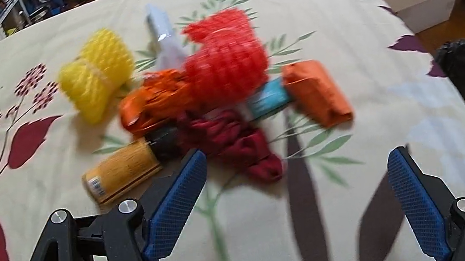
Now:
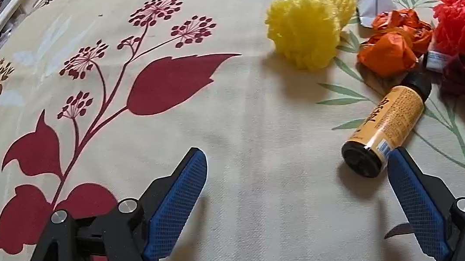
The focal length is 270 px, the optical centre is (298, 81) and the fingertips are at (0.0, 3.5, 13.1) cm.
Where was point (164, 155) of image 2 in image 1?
[21, 197]
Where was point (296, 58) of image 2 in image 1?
[84, 116]
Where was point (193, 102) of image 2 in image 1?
[35, 157]
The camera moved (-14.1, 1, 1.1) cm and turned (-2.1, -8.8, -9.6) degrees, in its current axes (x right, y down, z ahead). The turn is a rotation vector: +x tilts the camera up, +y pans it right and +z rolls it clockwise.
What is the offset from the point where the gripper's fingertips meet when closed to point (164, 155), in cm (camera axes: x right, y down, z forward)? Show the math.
Same point in image 1: (21, 197)
Lens distortion: too large to triangulate
Estimated depth: about 13.4 cm
Right of the camera: about -7.5 cm
Down from the camera: about 4.1 cm
Offset = (right, down, depth) - fingertips = (-7.5, 4.1, 13.4) - (0.0, 3.5, 13.1) = (-7.5, 0.6, 0.3) cm
Would closing now pinch that exact spot? no
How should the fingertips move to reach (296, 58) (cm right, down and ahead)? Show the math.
Same point in image 1: (84, 116)
Lens distortion: too large to triangulate
Estimated depth: about 17.2 cm
Right of the camera = (x - centre x) * depth / focal length = (296 - 298) * 17.2 / 270 = -0.1 cm
Down from the camera = (y - centre y) * depth / focal length = (58 - 81) * 17.2 / 270 = -1.5 cm
Offset = (right, down, depth) - fingertips = (-0.1, -1.5, 17.2) - (0.0, 3.5, 13.1) = (-0.1, -5.0, 4.1) cm
Would closing now pinch that exact spot? no
